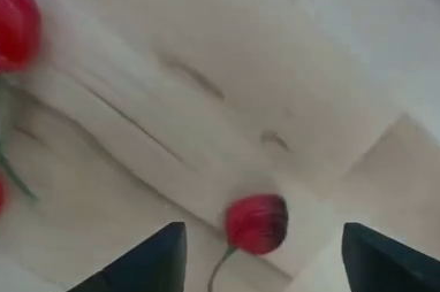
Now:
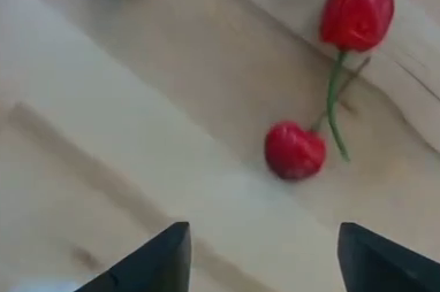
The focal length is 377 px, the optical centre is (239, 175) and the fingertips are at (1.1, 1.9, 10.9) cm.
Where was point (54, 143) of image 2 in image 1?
out of view
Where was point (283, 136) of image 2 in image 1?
out of view
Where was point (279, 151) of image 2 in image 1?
out of view
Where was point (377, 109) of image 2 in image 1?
[68, 137]
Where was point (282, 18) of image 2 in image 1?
out of view
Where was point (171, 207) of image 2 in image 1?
out of view
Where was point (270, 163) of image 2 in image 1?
out of view
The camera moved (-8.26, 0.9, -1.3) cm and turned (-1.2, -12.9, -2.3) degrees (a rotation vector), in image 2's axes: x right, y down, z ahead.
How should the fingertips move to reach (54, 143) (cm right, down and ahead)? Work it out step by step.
Match in image 1: out of view, so can't triangulate
Depth by eye ≈ 17.3 cm
Right of the camera = (x − centre x) × depth ÷ focal length = (54 − 239) × 17.3 ÷ 377 = -8.5 cm
Down from the camera = (y − centre y) × depth ÷ focal length = (143 − 175) × 17.3 ÷ 377 = -1.5 cm
Offset = (right, down, depth) − fingertips = (-8.5, -1.5, 17.3) − (1.1, 1.9, 10.9) = (-9.6, -3.4, 6.4) cm
Is that point where the fingertips would close? no
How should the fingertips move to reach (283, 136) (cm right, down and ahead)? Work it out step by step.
Match in image 1: out of view, so can't triangulate
Depth by eye ≈ 14.2 cm
Right of the camera = (x − centre x) × depth ÷ focal length = (283 − 239) × 14.2 ÷ 377 = 1.7 cm
Down from the camera = (y − centre y) × depth ÷ focal length = (136 − 175) × 14.2 ÷ 377 = -1.5 cm
Offset = (right, down, depth) − fingertips = (1.7, -1.5, 14.2) − (1.1, 1.9, 10.9) = (0.6, -3.4, 3.3) cm
Is that point where the fingertips would close? no
